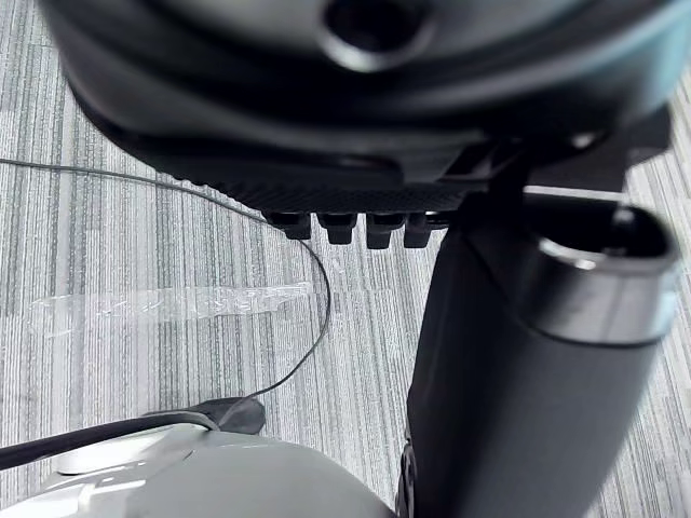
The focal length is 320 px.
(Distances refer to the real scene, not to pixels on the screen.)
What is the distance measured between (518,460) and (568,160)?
0.131ft

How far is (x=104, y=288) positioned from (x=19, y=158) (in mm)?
292

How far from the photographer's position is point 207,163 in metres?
0.051

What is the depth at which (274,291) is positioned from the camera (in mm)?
626

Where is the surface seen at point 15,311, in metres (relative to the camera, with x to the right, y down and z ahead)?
(-0.545, 0.056, 0.503)

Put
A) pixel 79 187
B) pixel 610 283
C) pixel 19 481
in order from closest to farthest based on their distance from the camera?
1. pixel 610 283
2. pixel 19 481
3. pixel 79 187

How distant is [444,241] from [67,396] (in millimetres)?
674

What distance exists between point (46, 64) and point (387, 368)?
901 mm

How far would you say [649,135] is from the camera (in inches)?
1.63

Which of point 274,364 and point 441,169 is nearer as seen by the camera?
point 441,169

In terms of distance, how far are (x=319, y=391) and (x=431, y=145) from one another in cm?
62.3

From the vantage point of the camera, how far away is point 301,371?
612 mm

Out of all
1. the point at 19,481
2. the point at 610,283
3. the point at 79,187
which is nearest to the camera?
the point at 610,283

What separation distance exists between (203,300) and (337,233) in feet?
1.750

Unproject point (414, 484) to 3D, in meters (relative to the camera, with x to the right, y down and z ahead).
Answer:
(0.010, 0.039, 0.061)

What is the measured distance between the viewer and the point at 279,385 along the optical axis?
595 millimetres

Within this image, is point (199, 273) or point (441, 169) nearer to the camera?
point (441, 169)

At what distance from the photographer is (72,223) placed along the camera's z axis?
56.1cm

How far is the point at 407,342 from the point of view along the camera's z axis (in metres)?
0.684

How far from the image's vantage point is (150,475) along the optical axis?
10.9cm

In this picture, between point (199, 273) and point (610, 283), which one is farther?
point (199, 273)

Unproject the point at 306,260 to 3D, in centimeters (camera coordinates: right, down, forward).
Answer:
(-10.8, -3.2, 65.6)

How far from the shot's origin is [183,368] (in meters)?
0.555
